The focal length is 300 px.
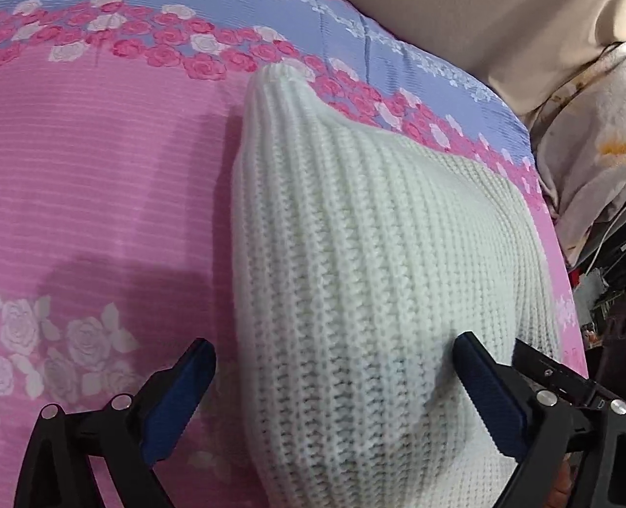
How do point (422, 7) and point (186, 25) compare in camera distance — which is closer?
point (186, 25)

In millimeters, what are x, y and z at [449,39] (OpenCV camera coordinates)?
(264, -430, 443)

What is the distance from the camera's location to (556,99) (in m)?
0.51

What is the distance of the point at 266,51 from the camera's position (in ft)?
0.79

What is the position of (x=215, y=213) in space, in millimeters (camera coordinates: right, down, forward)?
(-53, -22, 159)

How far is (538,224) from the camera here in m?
0.44

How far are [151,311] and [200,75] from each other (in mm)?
176

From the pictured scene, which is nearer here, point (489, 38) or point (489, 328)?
point (489, 328)

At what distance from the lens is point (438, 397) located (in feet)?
0.32

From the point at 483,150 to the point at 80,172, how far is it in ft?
1.66

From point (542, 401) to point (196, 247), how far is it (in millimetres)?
157

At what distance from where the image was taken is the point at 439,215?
0.400ft

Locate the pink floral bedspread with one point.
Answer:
(65, 178)

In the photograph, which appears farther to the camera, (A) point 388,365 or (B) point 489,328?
(B) point 489,328

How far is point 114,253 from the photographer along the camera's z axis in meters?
0.12

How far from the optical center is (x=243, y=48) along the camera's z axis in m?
0.23

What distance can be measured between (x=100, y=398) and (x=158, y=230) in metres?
0.09

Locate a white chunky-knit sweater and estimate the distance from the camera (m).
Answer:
(357, 251), 0.104 m

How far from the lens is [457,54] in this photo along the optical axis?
0.47m
